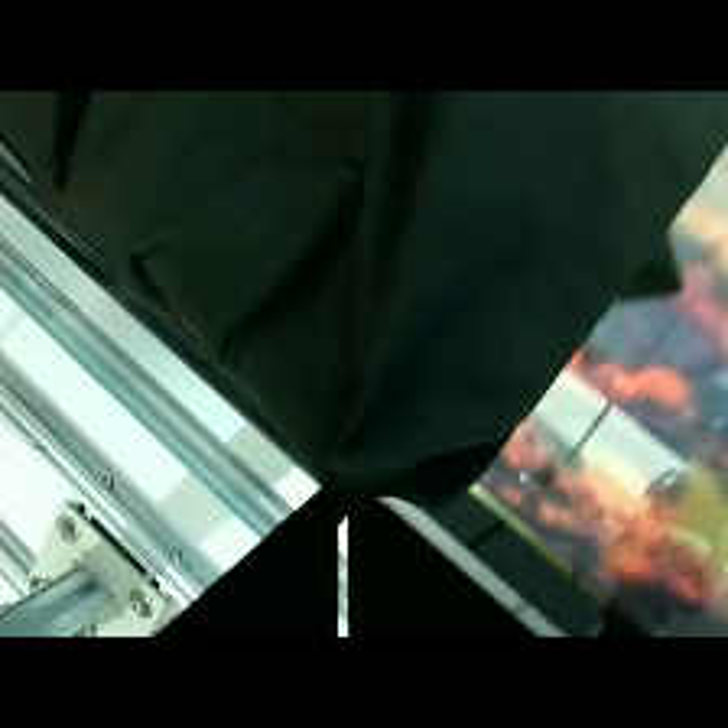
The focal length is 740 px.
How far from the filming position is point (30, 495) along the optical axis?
565mm

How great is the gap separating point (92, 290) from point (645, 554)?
36.6 centimetres

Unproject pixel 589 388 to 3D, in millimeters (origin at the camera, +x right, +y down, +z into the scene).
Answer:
(119, -7, 325)

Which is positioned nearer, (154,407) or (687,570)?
(687,570)

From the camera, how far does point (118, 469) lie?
51.5 centimetres

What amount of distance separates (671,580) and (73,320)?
0.395m

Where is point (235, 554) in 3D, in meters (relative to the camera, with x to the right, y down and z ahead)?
(-0.053, 0.097, 0.483)

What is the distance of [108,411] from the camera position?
1.668 feet

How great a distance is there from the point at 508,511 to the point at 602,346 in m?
0.091

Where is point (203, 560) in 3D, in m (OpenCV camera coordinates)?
(-0.076, 0.104, 0.495)

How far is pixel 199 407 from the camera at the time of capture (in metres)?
0.469

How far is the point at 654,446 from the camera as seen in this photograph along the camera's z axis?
0.317m

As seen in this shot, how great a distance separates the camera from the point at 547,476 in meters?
0.343

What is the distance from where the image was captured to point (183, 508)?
0.495 meters

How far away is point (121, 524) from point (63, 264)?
180mm

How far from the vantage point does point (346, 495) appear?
0.155 meters

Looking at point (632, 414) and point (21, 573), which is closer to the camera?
point (632, 414)

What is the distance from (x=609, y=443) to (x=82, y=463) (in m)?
0.357

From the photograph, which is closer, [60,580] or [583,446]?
[583,446]

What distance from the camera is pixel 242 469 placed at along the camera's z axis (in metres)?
0.465

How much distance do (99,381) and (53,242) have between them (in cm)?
9.7
